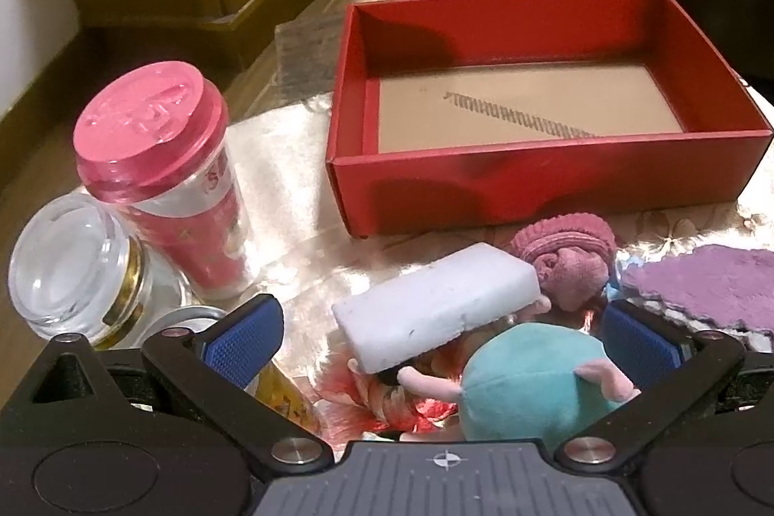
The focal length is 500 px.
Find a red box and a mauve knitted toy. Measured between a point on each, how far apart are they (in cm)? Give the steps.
Red box: at (559, 171), depth ≈ 28.0 cm
Mauve knitted toy: at (571, 252), depth ≈ 24.6 cm
Difference across the image ≈ 4.2 cm
Depth difference = 28.0 - 24.6 = 3.4 cm
Straight-line distance = sqrt(difference across the image^2 + depth difference^2) = sqrt(4.2^2 + 3.4^2) = 5.4 cm
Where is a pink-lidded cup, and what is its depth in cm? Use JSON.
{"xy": [149, 138], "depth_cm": 18.2}
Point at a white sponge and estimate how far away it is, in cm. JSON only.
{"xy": [408, 315], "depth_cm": 22.4}
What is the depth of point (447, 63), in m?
0.420
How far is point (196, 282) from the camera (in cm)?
25.4
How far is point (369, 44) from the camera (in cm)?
39.9
